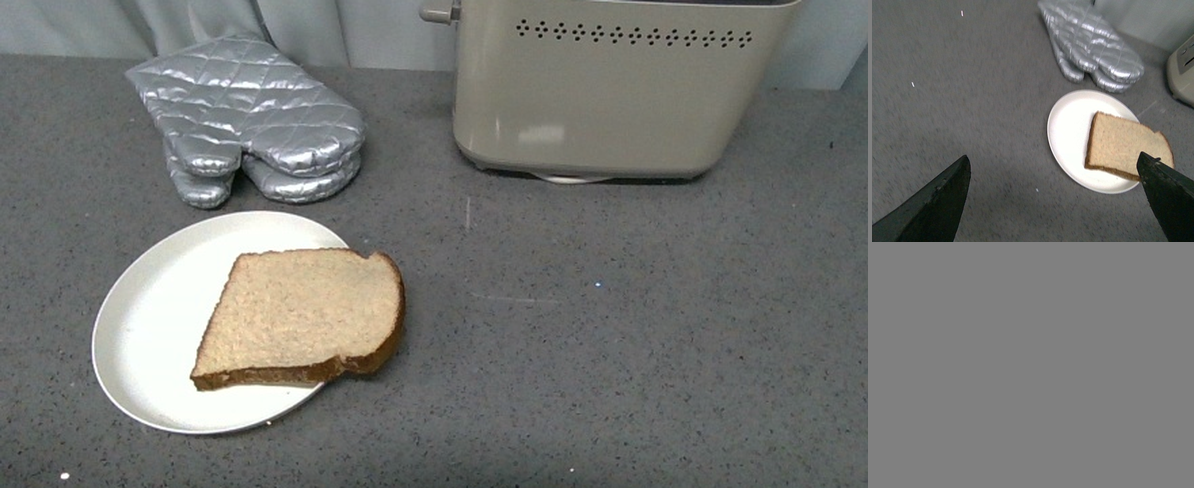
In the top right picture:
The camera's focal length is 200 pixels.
Operator: Along the line the hand is pointing, how far ahead of the fingertips does the bread @ (1123, 146) lie?
Robot: 7in
Operator: Need the left-right offset of the bread @ (1123, 146) wrt the fingertips.
Robot: right by 6in
